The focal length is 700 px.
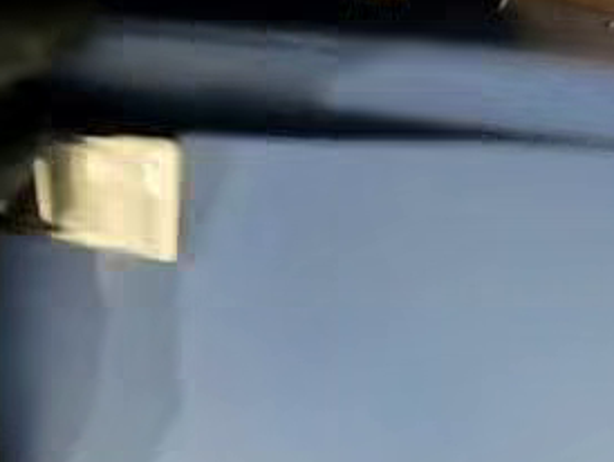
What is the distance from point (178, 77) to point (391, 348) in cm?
4.7

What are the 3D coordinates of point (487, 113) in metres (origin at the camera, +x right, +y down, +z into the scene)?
(0.020, -0.013, 0.092)

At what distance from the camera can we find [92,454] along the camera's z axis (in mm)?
102

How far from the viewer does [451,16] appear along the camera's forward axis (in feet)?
0.29

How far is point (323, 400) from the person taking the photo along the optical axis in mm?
99

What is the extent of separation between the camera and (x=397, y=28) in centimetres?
8.3

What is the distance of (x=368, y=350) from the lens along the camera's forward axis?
9.8 centimetres

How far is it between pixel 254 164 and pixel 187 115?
0.038 ft

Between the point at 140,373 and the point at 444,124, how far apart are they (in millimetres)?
51

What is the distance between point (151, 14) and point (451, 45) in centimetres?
3.5

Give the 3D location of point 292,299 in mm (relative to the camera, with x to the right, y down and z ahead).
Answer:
(-2, 9, 96)

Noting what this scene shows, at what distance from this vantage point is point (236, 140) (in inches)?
3.11

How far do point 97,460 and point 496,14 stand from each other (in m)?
0.08

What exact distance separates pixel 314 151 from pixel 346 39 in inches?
0.59

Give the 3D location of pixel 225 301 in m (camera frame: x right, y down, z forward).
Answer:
(-0.011, 0.010, 0.096)

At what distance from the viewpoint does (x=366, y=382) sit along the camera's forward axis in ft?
0.32

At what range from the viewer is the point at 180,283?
8.9 cm

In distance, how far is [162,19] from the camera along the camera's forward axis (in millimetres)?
71
